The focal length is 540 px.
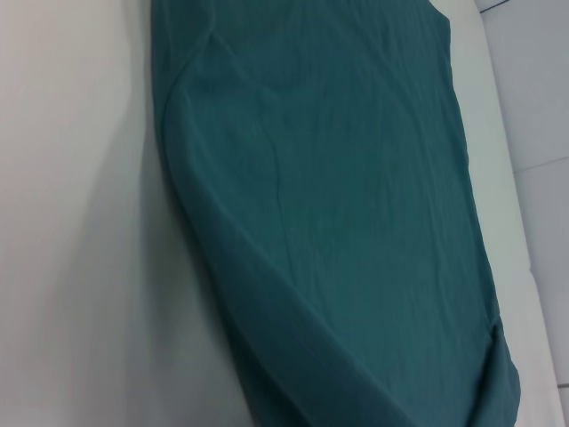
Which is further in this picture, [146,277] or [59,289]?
[146,277]

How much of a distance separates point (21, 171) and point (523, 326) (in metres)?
0.707

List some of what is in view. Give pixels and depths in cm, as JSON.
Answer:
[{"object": "shirt", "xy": [338, 205], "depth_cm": 35.2}]

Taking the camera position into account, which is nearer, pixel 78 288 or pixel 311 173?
pixel 78 288

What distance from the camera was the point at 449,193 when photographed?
57.8 cm

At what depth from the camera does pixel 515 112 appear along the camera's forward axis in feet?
3.337

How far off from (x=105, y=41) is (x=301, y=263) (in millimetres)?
147

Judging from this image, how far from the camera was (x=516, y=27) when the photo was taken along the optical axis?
1.075 metres

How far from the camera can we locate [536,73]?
1.019 meters

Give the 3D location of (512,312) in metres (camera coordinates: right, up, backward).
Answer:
(0.297, -0.122, -0.695)

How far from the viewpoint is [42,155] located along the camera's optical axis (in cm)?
18.1

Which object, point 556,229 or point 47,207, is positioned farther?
point 556,229

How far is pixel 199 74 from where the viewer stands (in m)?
0.252

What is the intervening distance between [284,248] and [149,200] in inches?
3.50

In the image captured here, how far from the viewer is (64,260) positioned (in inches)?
6.98

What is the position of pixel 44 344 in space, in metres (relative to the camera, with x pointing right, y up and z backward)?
(-0.070, -0.038, -0.165)

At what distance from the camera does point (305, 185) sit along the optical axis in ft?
1.053

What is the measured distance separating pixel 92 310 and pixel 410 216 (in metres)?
0.332
